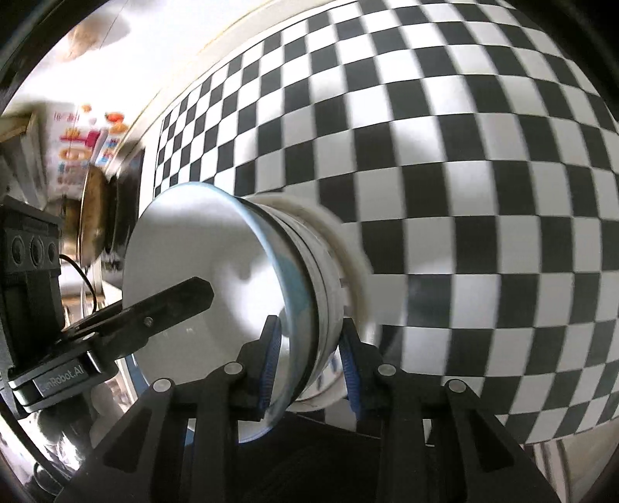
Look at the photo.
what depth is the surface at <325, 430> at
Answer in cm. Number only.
21

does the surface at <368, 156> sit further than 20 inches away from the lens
No.

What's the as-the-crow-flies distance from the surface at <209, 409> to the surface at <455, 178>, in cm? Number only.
19

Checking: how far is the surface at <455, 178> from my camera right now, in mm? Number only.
139

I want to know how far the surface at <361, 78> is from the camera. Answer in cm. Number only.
17

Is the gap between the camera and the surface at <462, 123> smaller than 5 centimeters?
No.

